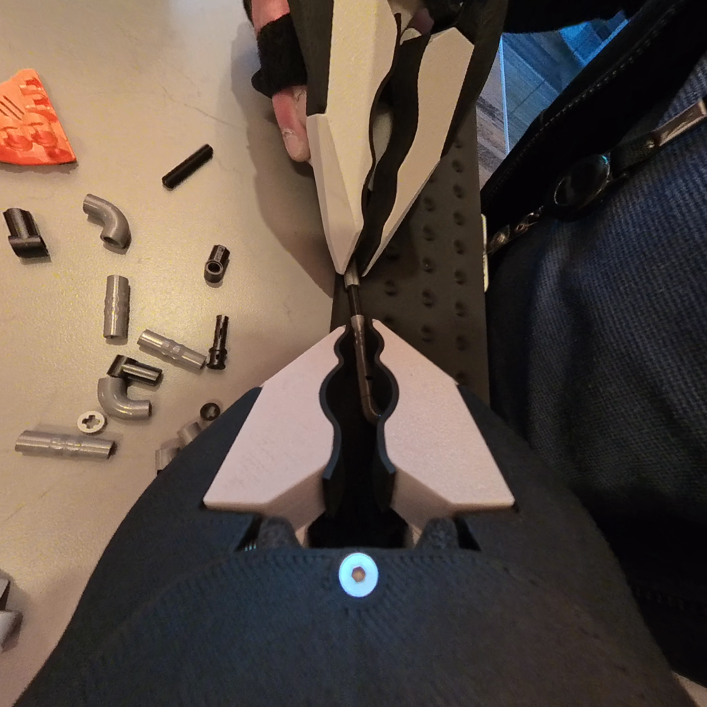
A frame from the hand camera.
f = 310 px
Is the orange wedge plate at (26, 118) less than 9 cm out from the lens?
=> no
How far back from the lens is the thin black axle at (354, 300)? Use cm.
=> It's 15.6 cm away.
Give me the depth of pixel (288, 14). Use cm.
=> Approximately 11.5 cm.
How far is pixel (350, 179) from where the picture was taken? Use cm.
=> Depth: 12.8 cm.
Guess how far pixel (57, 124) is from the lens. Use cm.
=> Depth: 12.8 cm.
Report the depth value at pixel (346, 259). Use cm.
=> Depth: 15.0 cm.
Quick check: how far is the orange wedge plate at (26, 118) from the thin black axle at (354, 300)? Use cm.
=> About 14.1 cm apart.
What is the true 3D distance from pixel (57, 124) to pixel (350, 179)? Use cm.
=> Around 11.7 cm.
